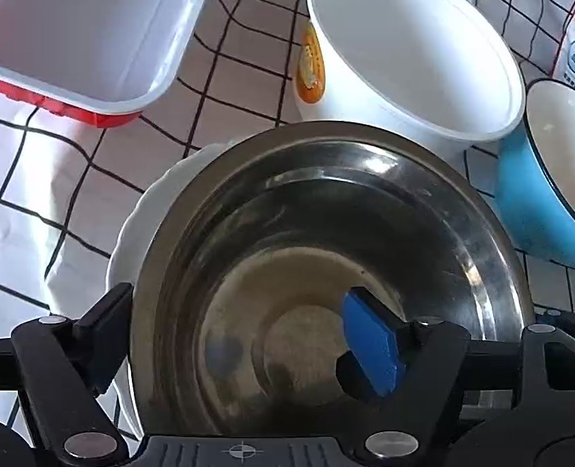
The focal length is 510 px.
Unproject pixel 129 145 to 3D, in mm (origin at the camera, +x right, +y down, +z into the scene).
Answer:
(-81, -45, 252)

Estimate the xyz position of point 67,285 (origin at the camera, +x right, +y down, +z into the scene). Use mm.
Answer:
(-96, 25, 209)

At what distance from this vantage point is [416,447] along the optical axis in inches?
2.52

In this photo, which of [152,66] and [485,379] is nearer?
[485,379]

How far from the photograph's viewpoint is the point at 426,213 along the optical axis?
0.638 ft

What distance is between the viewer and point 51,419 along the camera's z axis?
2.57 inches

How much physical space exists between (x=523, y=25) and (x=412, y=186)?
1.190ft

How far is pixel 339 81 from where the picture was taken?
0.249 meters

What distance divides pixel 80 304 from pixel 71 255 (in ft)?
0.075

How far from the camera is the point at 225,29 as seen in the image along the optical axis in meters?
0.329

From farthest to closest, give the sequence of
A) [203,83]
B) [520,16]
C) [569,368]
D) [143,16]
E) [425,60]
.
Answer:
[520,16] > [425,60] > [203,83] > [143,16] > [569,368]

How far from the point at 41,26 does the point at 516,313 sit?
262mm

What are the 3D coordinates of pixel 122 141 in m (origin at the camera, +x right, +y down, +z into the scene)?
(-0.084, -0.046, 0.249)

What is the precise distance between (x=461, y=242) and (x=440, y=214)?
0.60 inches

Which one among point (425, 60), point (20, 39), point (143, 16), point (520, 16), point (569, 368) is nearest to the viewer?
point (569, 368)

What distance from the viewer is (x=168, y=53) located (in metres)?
0.221

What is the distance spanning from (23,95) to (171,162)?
0.093 metres

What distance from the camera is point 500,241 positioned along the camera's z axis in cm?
19.1

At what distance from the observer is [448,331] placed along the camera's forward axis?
99 millimetres

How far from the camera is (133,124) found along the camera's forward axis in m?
0.255

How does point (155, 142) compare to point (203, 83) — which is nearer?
point (155, 142)

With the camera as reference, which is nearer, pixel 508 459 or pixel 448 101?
pixel 508 459

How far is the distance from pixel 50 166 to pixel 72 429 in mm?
183
